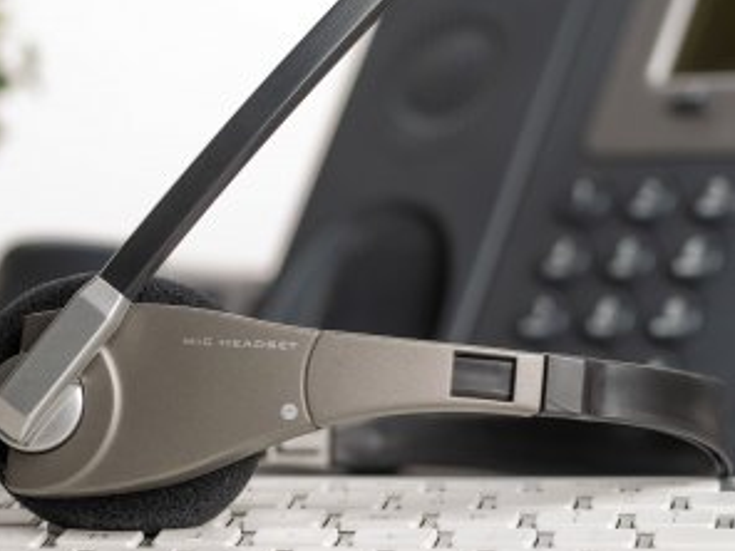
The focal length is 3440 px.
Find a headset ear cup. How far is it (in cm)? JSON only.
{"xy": [105, 507], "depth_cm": 68.3}
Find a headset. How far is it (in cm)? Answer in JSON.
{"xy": [239, 380], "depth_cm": 67.8}
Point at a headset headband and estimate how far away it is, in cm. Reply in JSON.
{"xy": [319, 393], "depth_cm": 67.4}
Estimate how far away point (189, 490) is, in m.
0.68
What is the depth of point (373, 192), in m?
0.97
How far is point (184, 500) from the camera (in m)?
0.68
